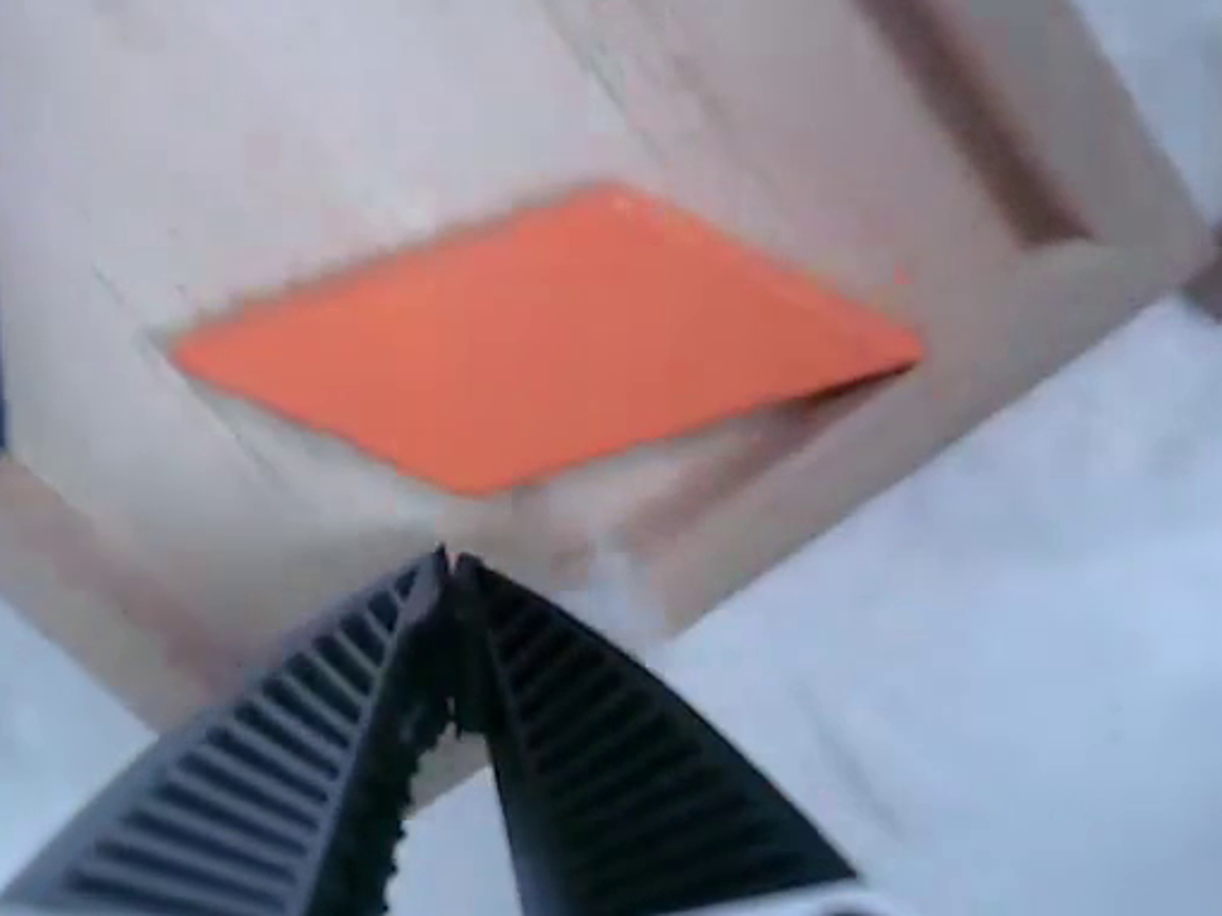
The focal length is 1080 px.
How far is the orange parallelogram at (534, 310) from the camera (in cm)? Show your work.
True size ≈ 3.0 cm
Endpoints: (505, 213), (580, 463)
Size in pixels = √((580 − 505)² + (463 − 213)²) = 261 px
Distance = focal length × true size / size in pixels = 1080 × 3.0 / 261 = 12.4 cm
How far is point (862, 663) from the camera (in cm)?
13.4
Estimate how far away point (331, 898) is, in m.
0.08
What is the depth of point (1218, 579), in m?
0.13
